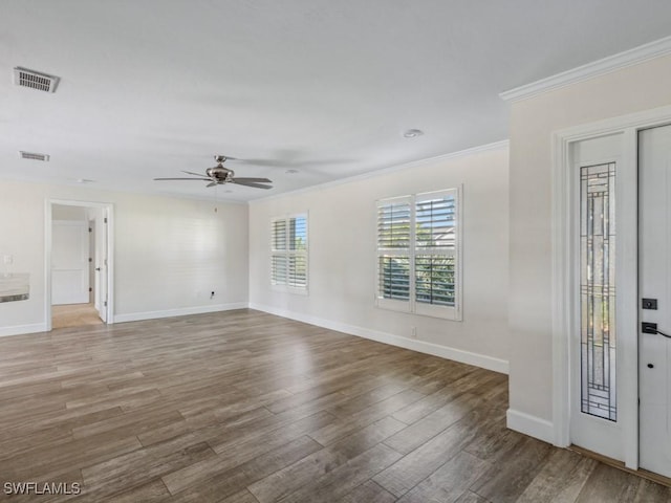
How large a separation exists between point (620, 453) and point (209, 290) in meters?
7.28

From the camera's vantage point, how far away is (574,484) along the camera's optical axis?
6.64ft

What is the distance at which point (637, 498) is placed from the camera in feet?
6.26

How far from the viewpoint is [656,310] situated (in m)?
2.09

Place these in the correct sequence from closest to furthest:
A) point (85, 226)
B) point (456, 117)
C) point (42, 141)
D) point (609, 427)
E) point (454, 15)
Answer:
point (454, 15) < point (609, 427) < point (456, 117) < point (42, 141) < point (85, 226)

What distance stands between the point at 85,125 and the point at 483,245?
4272mm

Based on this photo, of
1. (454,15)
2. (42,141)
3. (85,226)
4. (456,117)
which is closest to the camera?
(454,15)

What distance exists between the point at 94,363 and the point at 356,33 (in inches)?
182

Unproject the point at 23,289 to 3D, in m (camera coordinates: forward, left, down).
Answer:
(2.66, 2.41, 0.30)

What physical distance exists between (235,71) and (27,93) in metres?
1.63

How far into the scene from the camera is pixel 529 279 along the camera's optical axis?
2553 millimetres

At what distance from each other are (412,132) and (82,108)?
2925 millimetres

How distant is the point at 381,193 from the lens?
16.9 feet

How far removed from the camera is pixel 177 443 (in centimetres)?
246

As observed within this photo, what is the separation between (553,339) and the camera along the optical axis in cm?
243

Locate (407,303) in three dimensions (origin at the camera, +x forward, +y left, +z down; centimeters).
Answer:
(477, -99, 72)

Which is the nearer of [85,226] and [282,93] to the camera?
[282,93]

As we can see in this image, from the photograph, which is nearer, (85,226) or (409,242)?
(409,242)

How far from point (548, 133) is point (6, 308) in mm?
7706

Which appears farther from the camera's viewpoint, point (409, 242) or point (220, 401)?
point (409, 242)

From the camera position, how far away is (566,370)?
7.83 feet

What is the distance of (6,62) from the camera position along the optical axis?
2133mm

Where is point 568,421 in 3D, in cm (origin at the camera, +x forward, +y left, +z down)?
(241, -163, 119)
